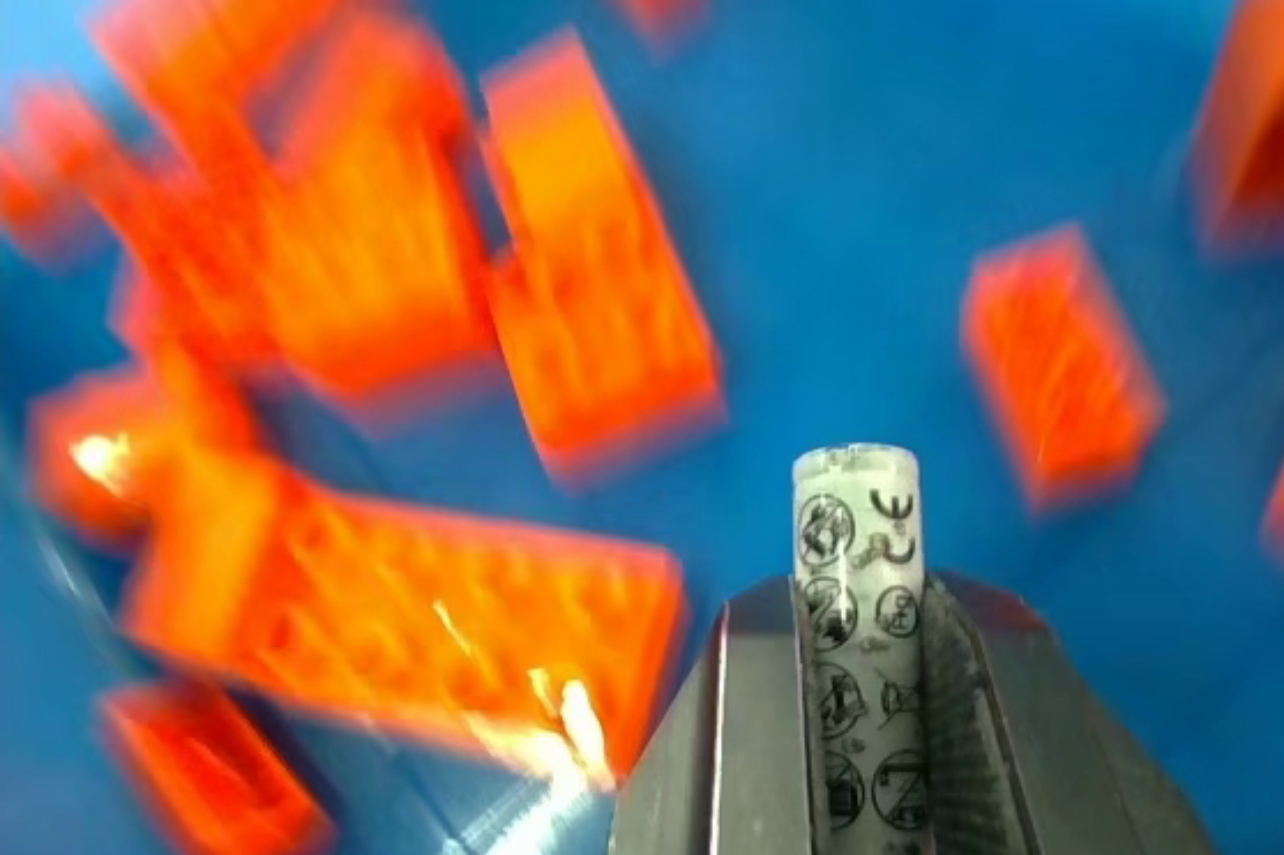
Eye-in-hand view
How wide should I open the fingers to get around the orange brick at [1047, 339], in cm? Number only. 2.3
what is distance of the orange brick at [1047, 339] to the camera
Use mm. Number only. 135
